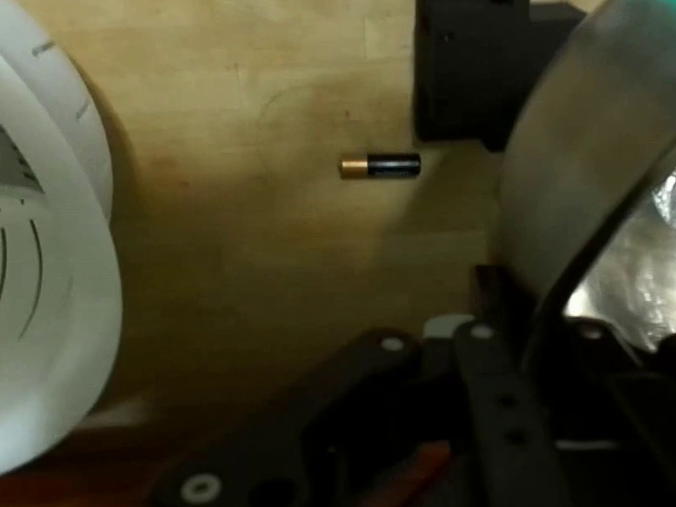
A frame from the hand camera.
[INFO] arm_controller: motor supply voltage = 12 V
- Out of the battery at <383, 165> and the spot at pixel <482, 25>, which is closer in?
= spot at pixel <482, 25>
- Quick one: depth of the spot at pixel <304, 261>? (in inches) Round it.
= 17
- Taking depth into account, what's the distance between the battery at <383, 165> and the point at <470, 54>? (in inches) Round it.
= 3
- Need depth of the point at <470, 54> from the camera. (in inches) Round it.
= 13
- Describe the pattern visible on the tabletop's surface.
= Faint wood grain with plank seams
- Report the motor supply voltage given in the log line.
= The motor supply voltage is 12 V.
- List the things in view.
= A battery, a round white plastic object with slots, a black blocky object, a curved shiny metal object, dark gripper parts and a wooden tabletop are in view.
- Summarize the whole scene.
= A wooden surface is seen from above, with a small battery lying near the middle. A rounded white plastic object sits on the left, and a shiny metal object and a black blocky object are on the right. Dark gripper parts fill much of the bottom of the view.
